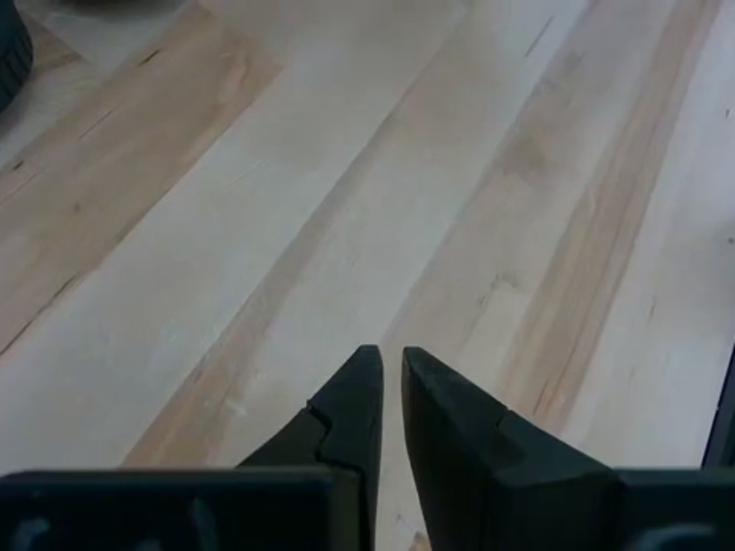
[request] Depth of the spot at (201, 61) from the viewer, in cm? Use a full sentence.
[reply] From where the picture was taken, the spot at (201, 61) is about 18.1 centimetres away.
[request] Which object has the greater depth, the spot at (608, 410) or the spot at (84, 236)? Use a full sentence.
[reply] Of the spot at (608, 410) and the spot at (84, 236), the more distant from the viewpoint is the spot at (608, 410).
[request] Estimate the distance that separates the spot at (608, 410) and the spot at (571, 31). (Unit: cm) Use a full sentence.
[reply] A straight line from the spot at (608, 410) to the spot at (571, 31) would be 18.2 centimetres long.
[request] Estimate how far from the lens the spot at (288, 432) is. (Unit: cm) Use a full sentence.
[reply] From where the picture was taken, the spot at (288, 432) is about 6.6 centimetres away.
